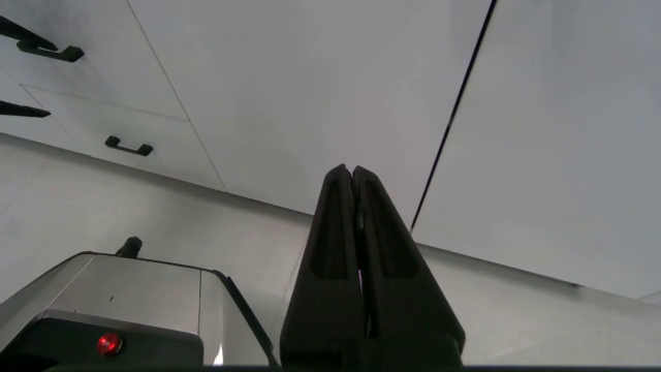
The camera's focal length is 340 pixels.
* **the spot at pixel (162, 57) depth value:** 16.5 inches
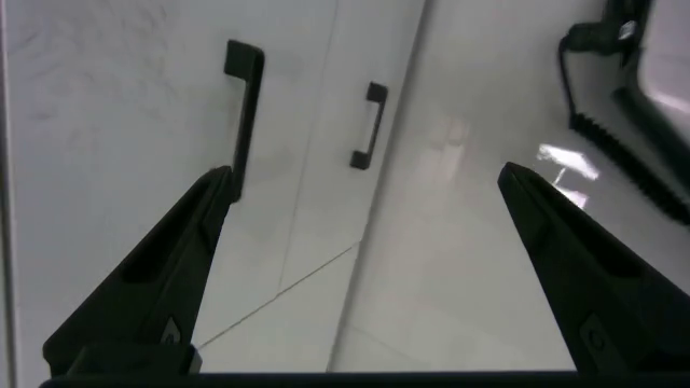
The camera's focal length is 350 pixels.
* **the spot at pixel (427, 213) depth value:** 22.7 inches
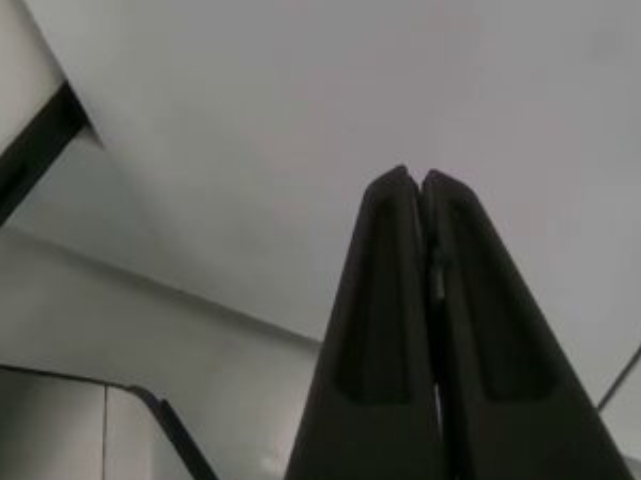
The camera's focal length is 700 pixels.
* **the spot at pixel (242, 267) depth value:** 20.6 inches
